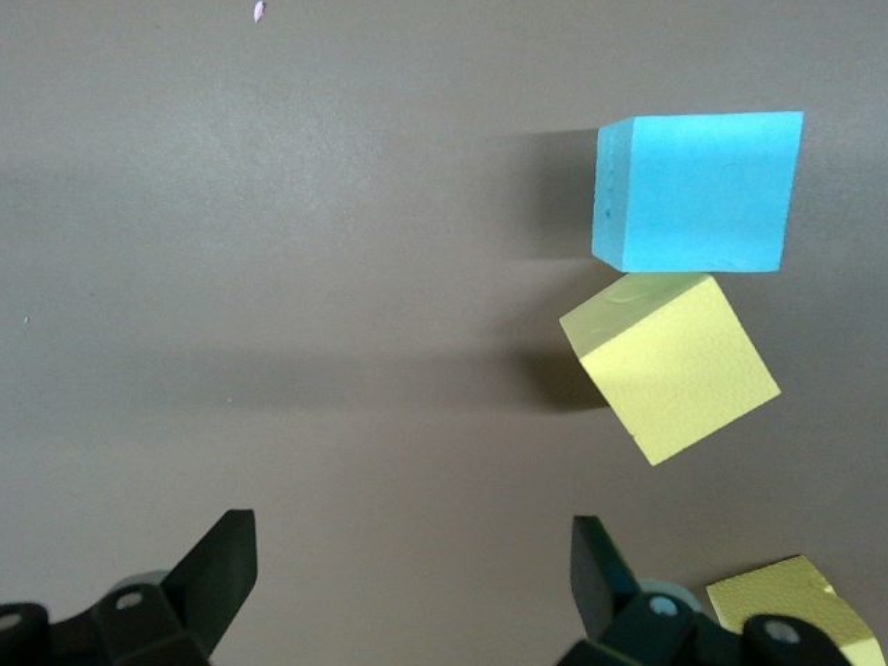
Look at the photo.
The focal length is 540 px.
Jaw opening for the blue block at [691, 188]?
[A] 7.6 centimetres [B] 13.7 centimetres
Answer:
[A]
What distance is there between the blue block at [691, 188] and the yellow block at [661, 343]?
[A] 3.4 centimetres [B] 18.9 centimetres [C] 6.1 centimetres [D] 10.7 centimetres
Answer:
[C]
